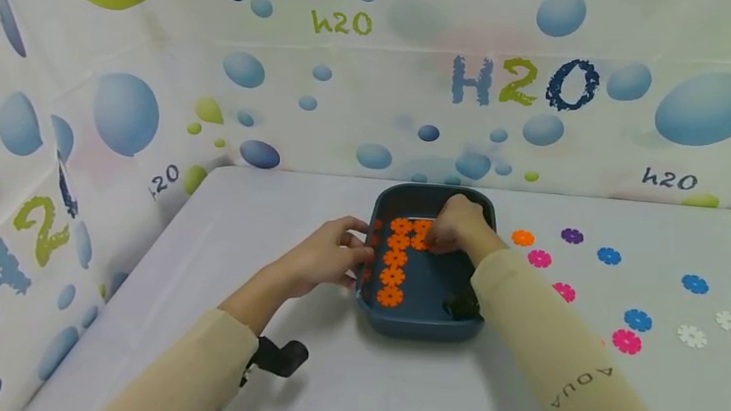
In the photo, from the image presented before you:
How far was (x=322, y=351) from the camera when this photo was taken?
562mm

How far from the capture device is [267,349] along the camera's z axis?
1.562 ft

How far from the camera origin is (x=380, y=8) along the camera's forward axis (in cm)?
57.1

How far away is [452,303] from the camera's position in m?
0.53

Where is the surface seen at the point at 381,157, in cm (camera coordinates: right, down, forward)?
(2.7, -8.7, 76.3)

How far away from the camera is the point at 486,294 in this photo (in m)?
0.47

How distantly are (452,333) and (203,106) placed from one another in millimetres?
523

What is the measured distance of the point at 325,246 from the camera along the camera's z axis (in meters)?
0.52

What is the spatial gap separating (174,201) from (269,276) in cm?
39.9

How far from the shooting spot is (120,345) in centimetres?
59.0

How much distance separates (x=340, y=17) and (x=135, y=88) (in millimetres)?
302

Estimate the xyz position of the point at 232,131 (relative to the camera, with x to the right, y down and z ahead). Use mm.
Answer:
(-212, -134, 778)

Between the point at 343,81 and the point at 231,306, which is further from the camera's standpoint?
the point at 343,81

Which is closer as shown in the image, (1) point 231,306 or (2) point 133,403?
(2) point 133,403

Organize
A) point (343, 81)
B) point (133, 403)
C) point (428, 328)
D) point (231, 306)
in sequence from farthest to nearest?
point (343, 81)
point (428, 328)
point (231, 306)
point (133, 403)

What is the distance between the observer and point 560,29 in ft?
1.79

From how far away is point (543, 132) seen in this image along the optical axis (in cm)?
67.5

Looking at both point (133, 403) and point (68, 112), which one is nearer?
point (133, 403)

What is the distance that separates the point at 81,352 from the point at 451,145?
54.4 cm

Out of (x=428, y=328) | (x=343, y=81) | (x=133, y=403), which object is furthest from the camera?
(x=343, y=81)

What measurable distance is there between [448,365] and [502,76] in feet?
1.34

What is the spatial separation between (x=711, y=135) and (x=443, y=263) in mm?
434

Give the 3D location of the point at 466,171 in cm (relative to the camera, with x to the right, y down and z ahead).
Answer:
(16.5, -6.1, 75.6)
